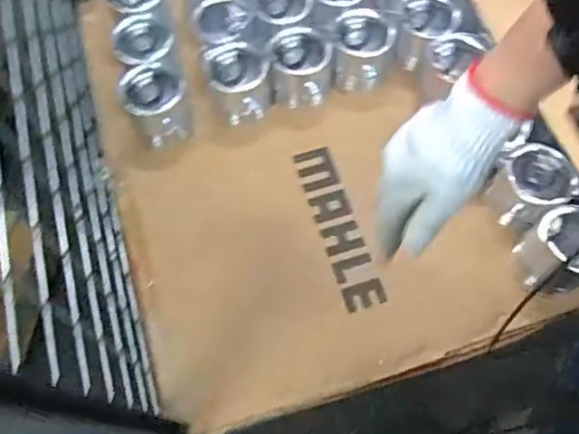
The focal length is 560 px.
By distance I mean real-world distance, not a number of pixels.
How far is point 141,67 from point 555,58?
1.725 ft

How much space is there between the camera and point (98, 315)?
0.504 meters

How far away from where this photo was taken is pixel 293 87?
747 millimetres

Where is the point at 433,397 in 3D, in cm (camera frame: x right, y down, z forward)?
(21.1, 26.4, 82.5)

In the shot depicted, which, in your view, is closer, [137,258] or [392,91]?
[137,258]

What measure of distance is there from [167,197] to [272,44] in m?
0.242

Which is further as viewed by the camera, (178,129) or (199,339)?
(178,129)

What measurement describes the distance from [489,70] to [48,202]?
1.137ft

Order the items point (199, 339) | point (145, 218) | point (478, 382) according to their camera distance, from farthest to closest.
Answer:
point (478, 382)
point (145, 218)
point (199, 339)

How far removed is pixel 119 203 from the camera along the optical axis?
2.437ft

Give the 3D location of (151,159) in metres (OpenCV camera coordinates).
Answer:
(-0.187, -0.078, 0.767)

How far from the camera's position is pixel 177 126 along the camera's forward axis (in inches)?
29.41

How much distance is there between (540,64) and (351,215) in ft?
1.351

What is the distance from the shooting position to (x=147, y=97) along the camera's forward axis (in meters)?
0.759

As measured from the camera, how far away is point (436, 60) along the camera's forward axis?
75.6cm

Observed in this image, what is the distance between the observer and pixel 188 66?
79.0 centimetres

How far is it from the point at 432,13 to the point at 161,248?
0.487 m

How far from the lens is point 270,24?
76.0cm

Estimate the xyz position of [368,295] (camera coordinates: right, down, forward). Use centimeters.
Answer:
(9.5, 9.4, 67.8)

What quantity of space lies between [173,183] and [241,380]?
0.280m

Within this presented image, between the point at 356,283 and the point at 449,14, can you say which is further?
the point at 449,14

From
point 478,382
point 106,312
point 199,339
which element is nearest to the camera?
point 106,312

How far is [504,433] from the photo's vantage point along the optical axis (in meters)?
0.783
